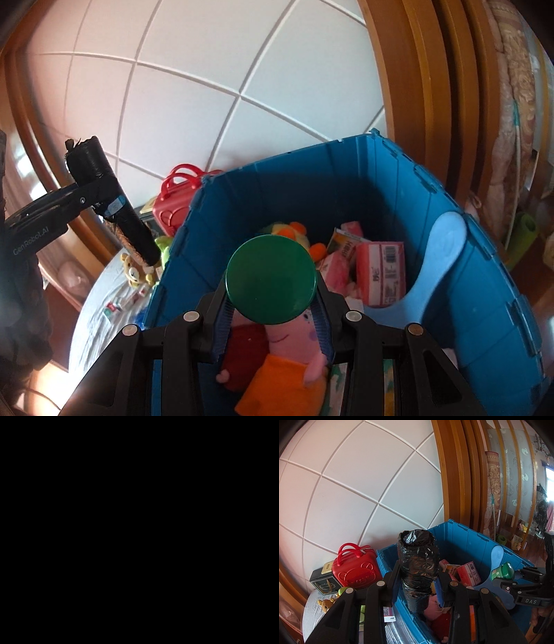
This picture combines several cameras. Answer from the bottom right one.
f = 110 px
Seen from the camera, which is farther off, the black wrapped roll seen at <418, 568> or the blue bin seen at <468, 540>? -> blue bin
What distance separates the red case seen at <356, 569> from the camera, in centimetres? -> 48.7
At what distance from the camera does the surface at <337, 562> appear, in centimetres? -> 45.0
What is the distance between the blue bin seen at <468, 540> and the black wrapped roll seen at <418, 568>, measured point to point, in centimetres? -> 43.8
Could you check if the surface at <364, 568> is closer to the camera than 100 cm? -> yes
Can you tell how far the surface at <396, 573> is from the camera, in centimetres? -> 9.3
